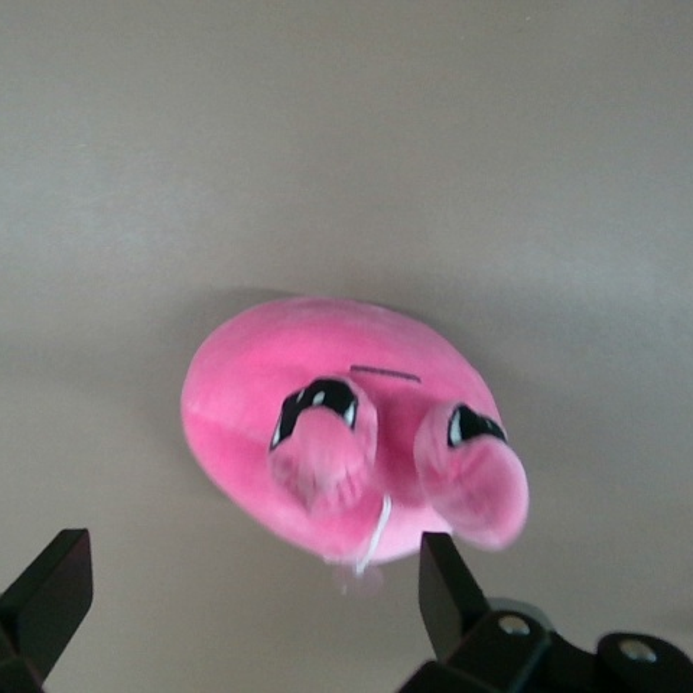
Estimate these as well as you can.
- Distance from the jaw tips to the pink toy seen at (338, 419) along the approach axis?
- 57 mm
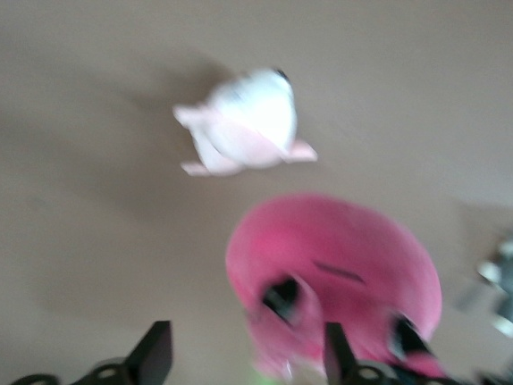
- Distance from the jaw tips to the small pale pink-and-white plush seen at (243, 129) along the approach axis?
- 220 mm
